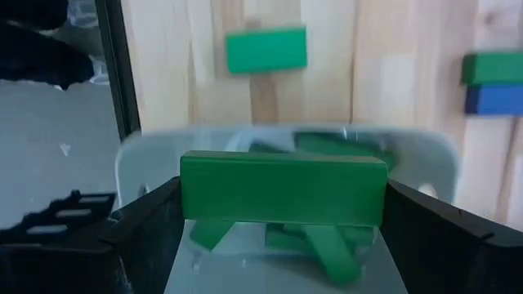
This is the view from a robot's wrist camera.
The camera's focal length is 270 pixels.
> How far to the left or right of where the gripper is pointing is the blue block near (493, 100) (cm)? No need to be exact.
Right 17 centimeters
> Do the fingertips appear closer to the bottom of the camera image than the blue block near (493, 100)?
Yes
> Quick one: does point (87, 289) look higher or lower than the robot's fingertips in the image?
Lower
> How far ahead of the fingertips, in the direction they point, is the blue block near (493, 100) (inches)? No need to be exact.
4 inches
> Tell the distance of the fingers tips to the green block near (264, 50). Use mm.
127 millimeters
